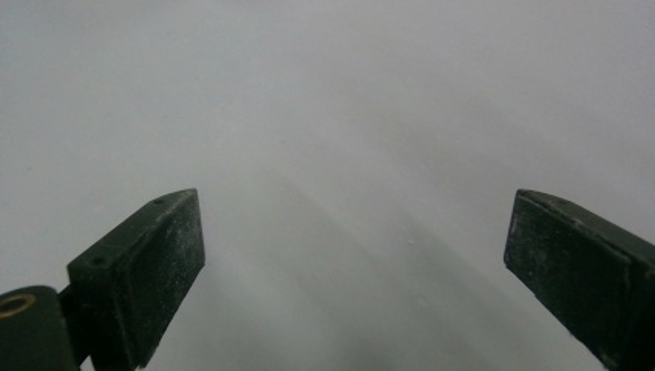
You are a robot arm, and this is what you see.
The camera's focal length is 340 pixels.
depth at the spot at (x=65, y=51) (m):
0.16
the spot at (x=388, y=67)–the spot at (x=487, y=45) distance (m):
0.05
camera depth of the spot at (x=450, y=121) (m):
0.14
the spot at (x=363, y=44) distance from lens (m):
0.16
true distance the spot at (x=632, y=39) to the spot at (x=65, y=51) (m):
0.27
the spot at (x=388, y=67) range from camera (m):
0.15
